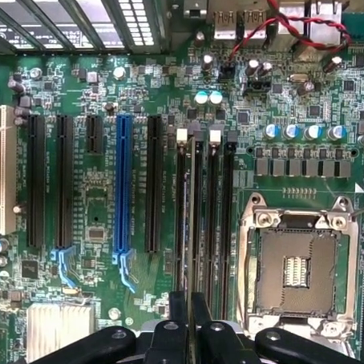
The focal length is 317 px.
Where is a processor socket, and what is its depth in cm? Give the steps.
Position in the image: (297, 262)
Endpoints: (237, 264), (356, 270)
Span in pixels = √((356 − 237)² + (270 − 264)²) = 119 px
Actual span ≈ 7.8 cm
Distance = focal length × actual span ÷ span in pixels = 317 × 7.8 ÷ 119 = 20.8 cm
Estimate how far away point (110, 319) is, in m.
0.22
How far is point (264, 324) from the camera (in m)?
0.21
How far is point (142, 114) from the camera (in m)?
0.21
